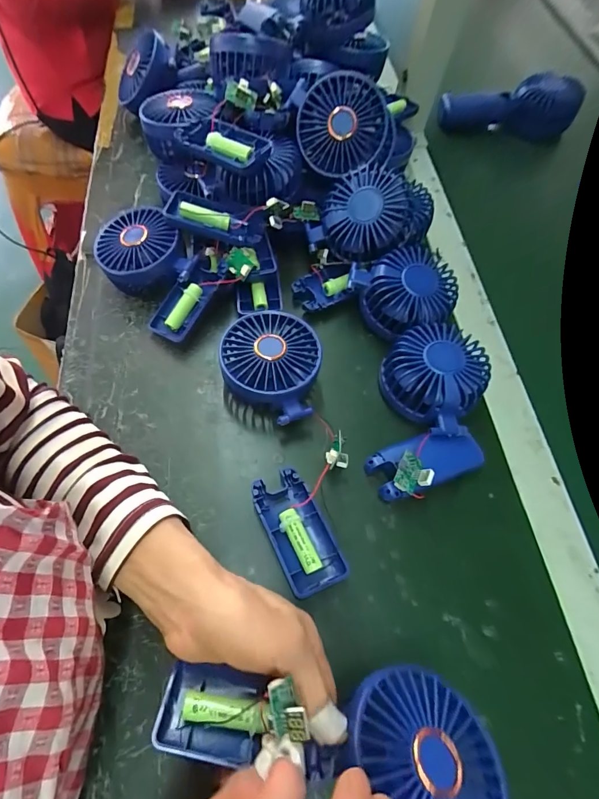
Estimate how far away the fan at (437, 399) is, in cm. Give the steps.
Edge pixels: (434, 323), (422, 495)
True size ≈ 14.7 cm
Size in pixels = √((434 − 422)² + (495 − 323)²) = 172 px
Focal length ≈ 390 px
Depth = focal length × true size ÷ size in pixels = 390 × 14.7 ÷ 172 = 33.3 cm
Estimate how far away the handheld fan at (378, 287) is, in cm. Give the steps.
Edge pixels: (301, 309), (452, 271)
True size ≈ 15.3 cm
Size in pixels = √((452 − 301)² + (309 − 271)²) = 156 px
Depth = focal length × true size ÷ size in pixels = 390 × 15.3 ÷ 156 = 38.2 cm
